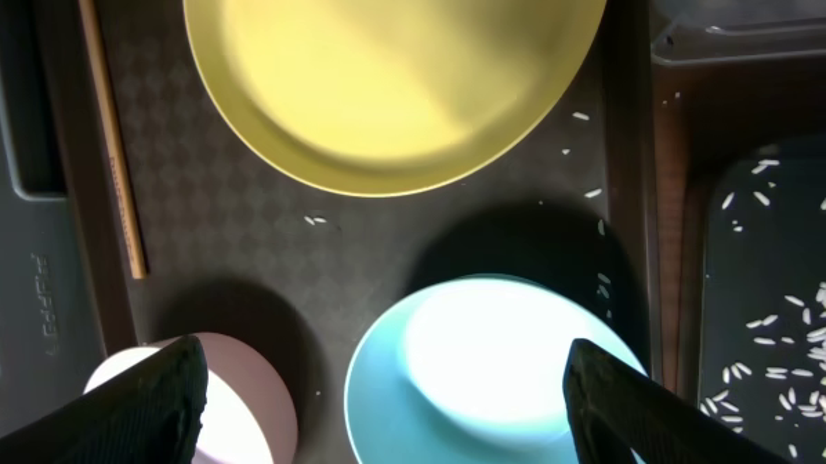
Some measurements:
The planar move that aligns the end effector with the light-blue bowl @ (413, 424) is 0.6 inches to the right and 4.4 inches down.
Moving straight along its axis, the tool tip reaches the level of the light-blue bowl after 3.3 inches.
